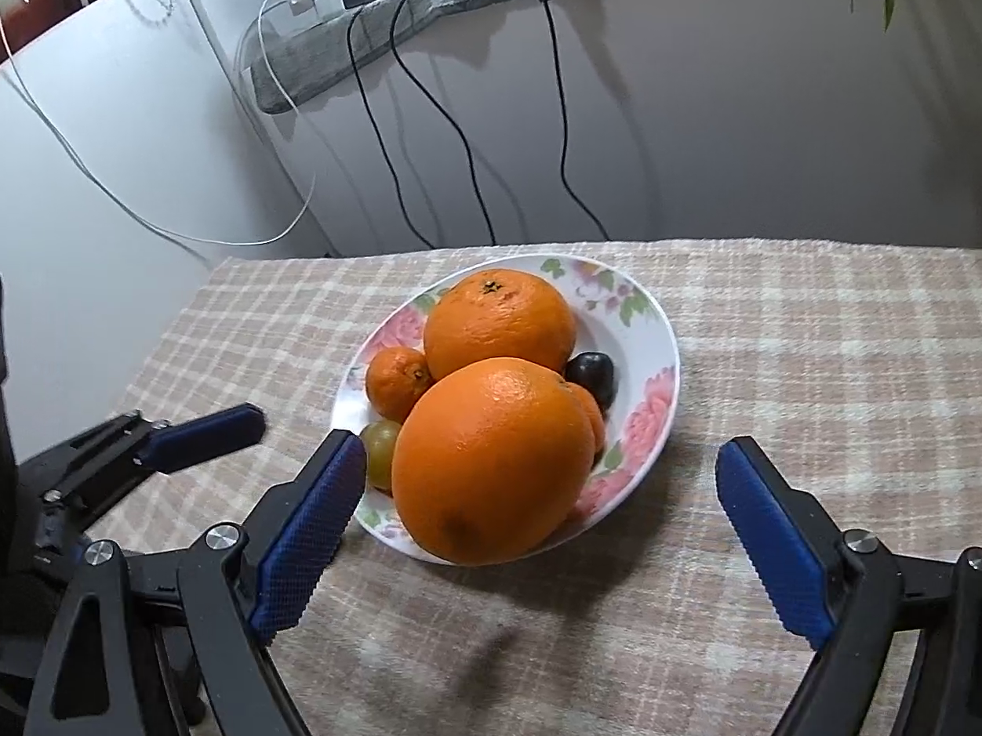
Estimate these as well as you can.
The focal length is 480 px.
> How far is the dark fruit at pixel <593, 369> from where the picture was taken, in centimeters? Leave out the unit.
22.5
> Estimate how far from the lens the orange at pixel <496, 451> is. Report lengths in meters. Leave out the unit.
0.140
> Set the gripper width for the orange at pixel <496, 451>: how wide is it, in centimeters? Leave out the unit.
6.2
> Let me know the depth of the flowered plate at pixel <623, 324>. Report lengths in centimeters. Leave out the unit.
24.3
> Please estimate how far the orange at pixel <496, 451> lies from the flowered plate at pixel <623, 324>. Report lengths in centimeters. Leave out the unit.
12.2
